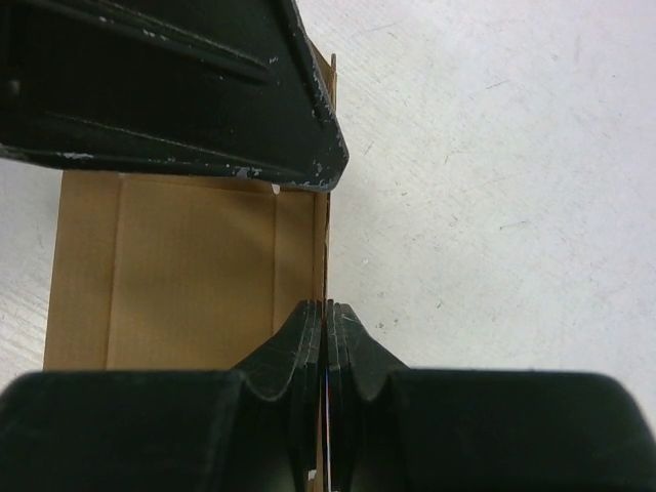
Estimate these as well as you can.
Question: Is the spot at (420,52) nearer the camera than the spot at (231,111), or is it the reverse? Return JSON.
Answer: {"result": "spot at (231,111)"}

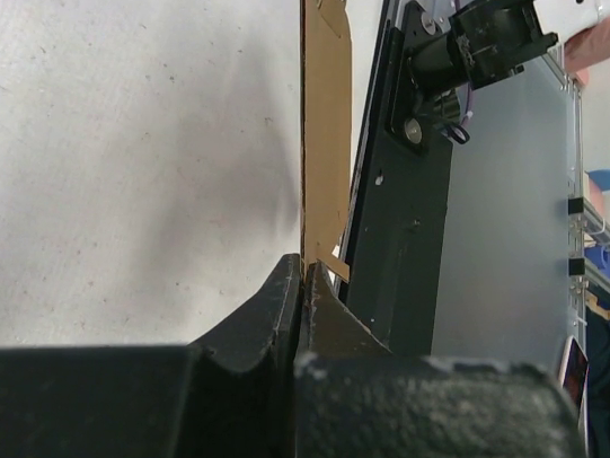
Question: Is the spot at (479,287) nearer the camera than the spot at (398,309), or is it the reverse? Return JSON.
Answer: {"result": "spot at (398,309)"}

